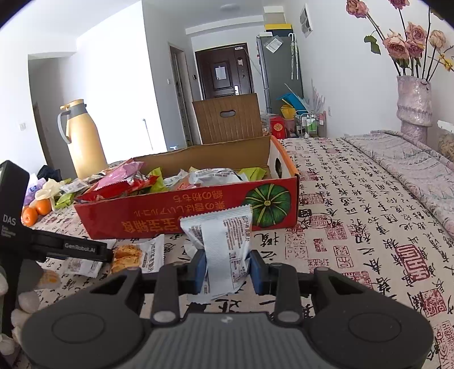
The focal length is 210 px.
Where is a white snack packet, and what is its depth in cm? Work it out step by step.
Pixel: (221, 244)
Edge pixels: (215, 211), (224, 295)
Size in the image = sqrt((224 - 215)^2 + (295 - 211)^2) = 84 px
True size: about 5.2 cm
Distance from the camera = focal length * true size / size in the image = 210 * 5.2 / 84 = 13.0 cm
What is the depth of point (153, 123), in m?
2.613
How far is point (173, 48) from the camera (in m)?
2.884
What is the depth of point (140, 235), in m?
0.277
